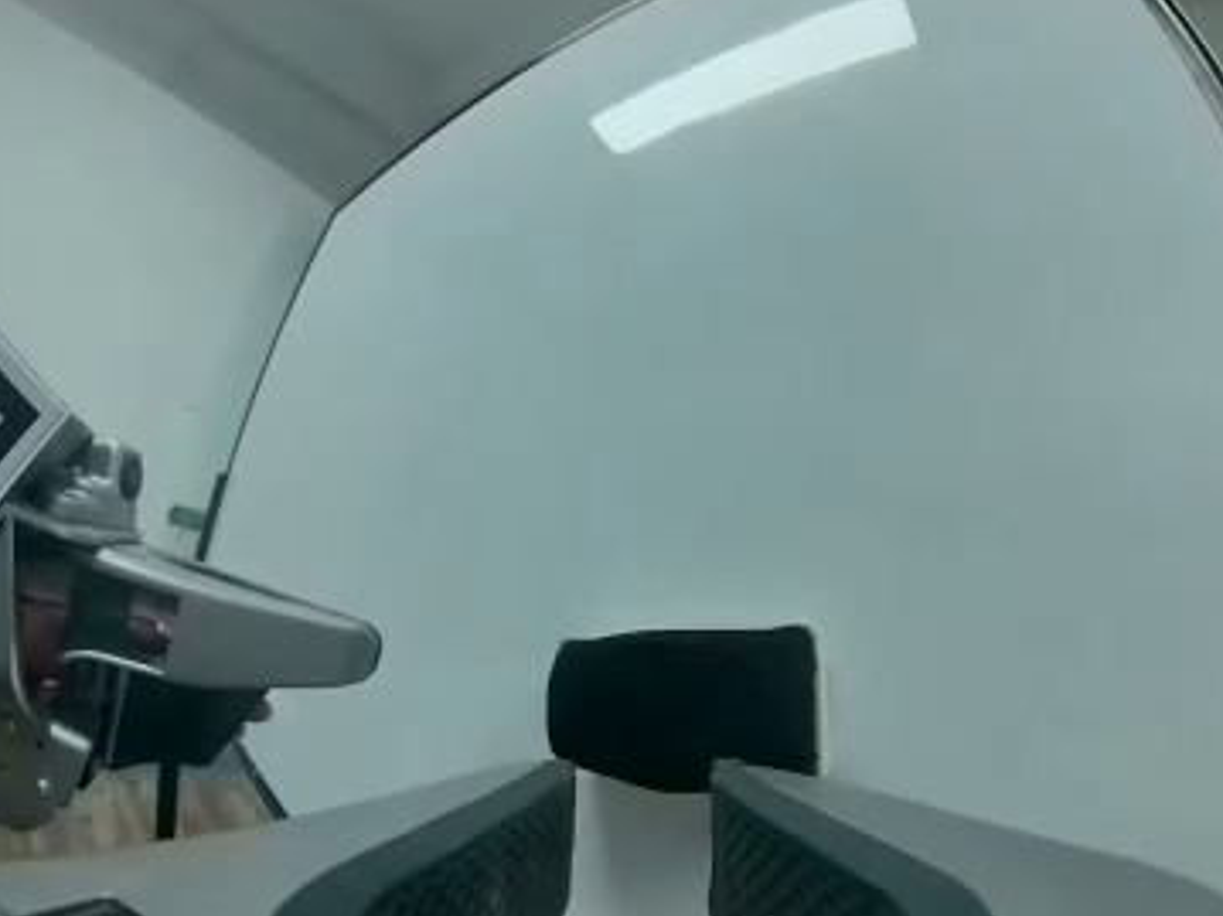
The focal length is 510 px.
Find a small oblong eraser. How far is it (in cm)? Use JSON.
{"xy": [683, 699], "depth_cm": 16.2}
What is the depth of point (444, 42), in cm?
186.7
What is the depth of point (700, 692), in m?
0.159
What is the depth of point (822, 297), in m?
0.216
